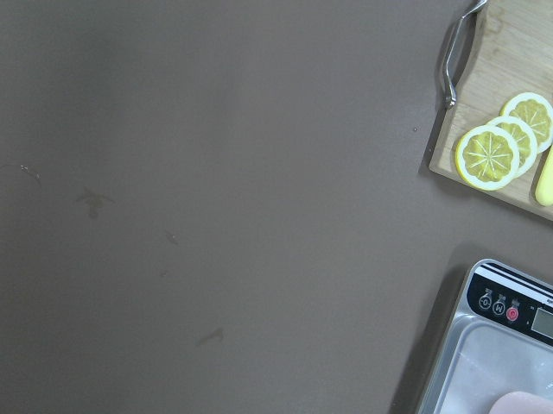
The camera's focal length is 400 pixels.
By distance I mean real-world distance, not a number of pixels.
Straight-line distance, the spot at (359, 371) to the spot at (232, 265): 147 mm.
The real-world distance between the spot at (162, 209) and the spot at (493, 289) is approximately 298 mm.
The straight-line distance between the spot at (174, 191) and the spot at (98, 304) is 110 mm.
